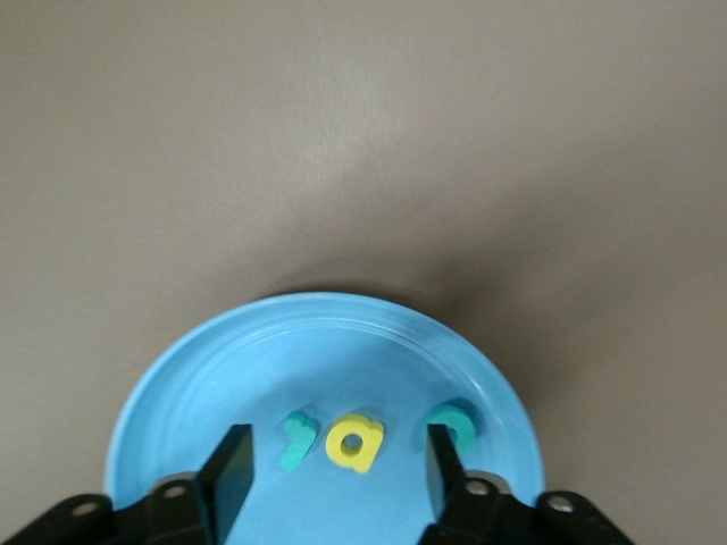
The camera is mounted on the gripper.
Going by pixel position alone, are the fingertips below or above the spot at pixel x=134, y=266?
Below
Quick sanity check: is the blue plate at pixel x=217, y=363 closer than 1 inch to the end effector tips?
No
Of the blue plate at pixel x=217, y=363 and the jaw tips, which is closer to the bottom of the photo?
The jaw tips
